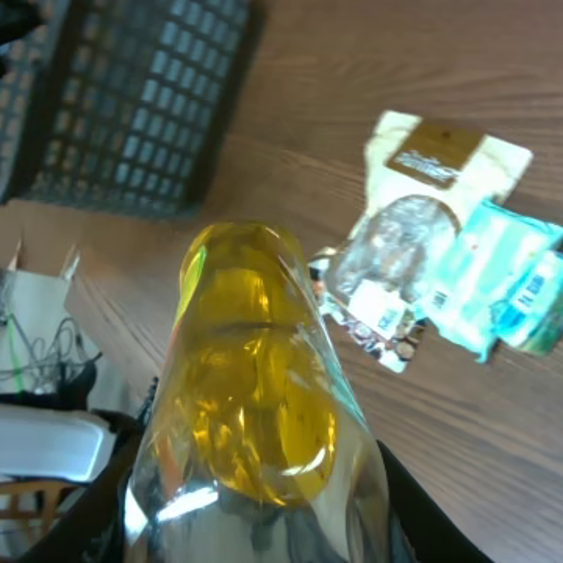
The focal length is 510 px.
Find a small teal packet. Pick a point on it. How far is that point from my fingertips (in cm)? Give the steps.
Where the fingertips would meet: pixel (272, 465), depth ~ 9.5 cm
Small teal packet: pixel (505, 240), depth ~ 40.7 cm
Ahead = object depth - fingertip depth = 40.7 - 9.5 = 31.2 cm
Right of the fingertips ~ 18.7 cm
Down from the fingertips ~ -6.7 cm
Total distance = sqrt(ahead**2 + right**2 + down**2) = sqrt(31.2**2 + 18.7**2 + (-6.7)**2) = 37.0 cm
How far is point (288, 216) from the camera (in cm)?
62.7
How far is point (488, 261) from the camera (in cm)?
41.7
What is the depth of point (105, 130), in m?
0.604
